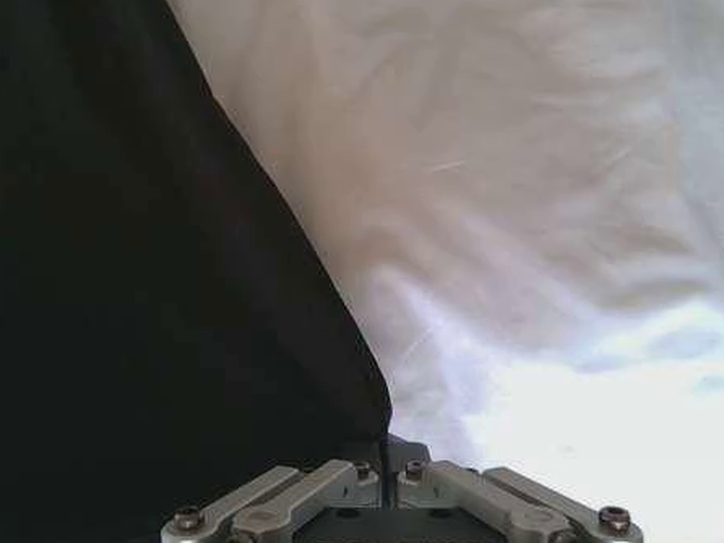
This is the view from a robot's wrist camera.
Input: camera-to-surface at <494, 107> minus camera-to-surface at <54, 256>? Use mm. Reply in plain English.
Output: The range offset of the surface at <494, 107> beyond the surface at <54, 256> is 59mm.
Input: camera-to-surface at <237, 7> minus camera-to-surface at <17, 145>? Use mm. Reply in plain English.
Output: The range offset of the surface at <237, 7> beyond the surface at <17, 145> is 99mm.
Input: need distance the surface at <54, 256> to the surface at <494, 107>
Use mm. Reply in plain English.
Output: The Euclidean distance from the surface at <54, 256> to the surface at <494, 107> measures 217mm.
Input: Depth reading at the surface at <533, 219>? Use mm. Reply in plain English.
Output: The depth of the surface at <533, 219> is 289mm.
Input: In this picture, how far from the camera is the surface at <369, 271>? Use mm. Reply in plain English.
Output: Looking through the camera, the surface at <369, 271> is about 279mm away.
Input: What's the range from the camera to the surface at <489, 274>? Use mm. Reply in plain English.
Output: The camera depth at the surface at <489, 274> is 278mm.
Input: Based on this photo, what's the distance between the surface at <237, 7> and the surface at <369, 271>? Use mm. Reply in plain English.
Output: As the crow flies, the surface at <237, 7> to the surface at <369, 271> is 208mm.
